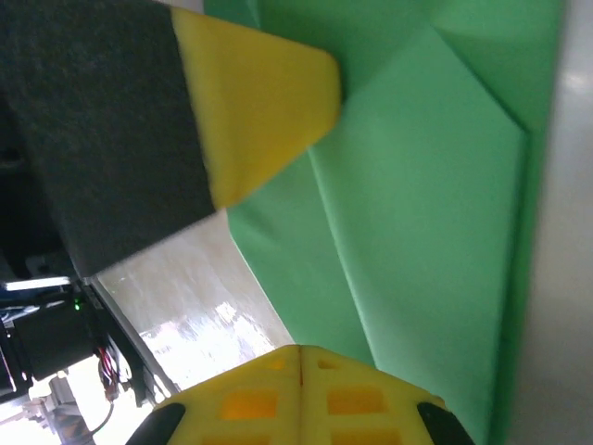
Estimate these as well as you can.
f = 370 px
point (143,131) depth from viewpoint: 2.4 in
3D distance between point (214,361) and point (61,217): 5.6 in
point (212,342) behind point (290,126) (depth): 4.3 in
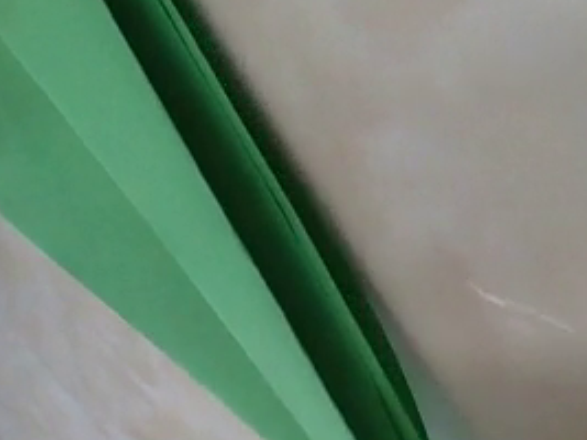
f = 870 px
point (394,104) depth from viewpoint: 3.3 in
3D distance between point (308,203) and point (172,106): 1.0 in
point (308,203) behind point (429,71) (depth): 0.9 in
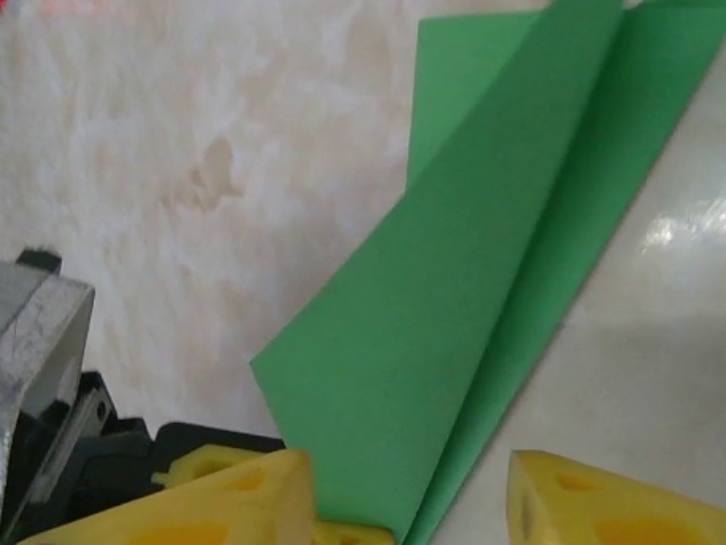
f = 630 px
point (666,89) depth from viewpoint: 4.5 in
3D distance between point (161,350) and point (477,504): 8.4 in
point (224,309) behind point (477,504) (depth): 4.0 in
